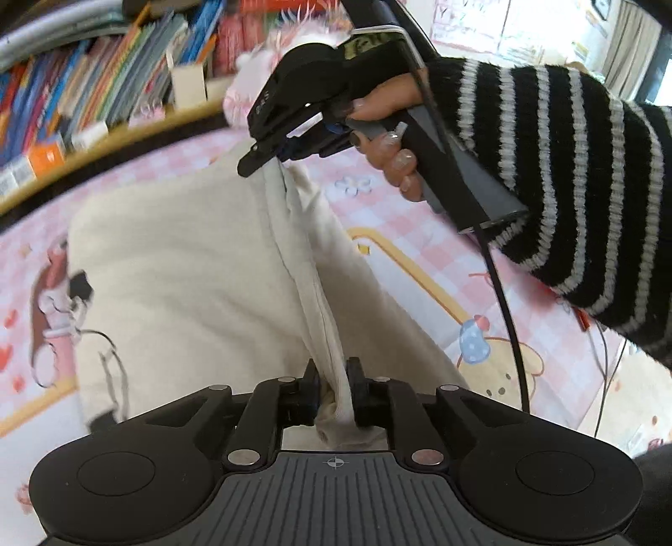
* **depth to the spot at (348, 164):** 0.376 meters.
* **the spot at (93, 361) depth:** 0.186 meters.
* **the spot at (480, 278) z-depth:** 0.277 meters.
